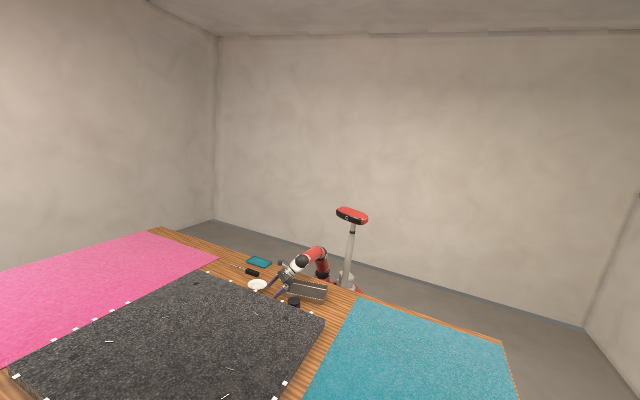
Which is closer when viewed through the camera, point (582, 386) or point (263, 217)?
point (582, 386)

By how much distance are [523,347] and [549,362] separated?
18.9 cm

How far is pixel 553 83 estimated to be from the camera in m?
2.596

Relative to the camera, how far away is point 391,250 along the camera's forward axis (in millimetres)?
3513

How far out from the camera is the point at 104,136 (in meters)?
2.898

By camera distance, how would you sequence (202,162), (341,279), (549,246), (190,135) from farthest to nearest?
(202,162)
(190,135)
(549,246)
(341,279)

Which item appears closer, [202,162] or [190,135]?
[190,135]

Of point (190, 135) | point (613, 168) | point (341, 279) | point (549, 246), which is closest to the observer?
point (341, 279)

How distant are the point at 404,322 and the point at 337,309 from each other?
0.358 meters

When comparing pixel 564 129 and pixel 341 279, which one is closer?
pixel 341 279

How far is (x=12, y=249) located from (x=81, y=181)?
782 millimetres

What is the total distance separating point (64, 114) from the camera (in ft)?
8.393

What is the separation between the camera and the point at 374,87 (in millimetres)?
3240

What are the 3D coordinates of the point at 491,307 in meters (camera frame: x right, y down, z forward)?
(1.891, 1.185, 3.018)

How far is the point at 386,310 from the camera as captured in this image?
153.2 centimetres

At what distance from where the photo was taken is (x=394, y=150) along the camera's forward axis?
3278 millimetres

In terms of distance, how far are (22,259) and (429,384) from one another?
3.452 meters

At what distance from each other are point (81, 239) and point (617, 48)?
213.76 inches

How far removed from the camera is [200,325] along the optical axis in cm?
119.7

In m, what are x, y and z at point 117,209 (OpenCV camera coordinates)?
(-2.347, 0.110, 3.173)

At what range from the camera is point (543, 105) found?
265.4 centimetres

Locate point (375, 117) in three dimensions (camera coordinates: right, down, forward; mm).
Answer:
(668, -994, 3297)

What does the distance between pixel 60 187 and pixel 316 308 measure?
9.292 feet
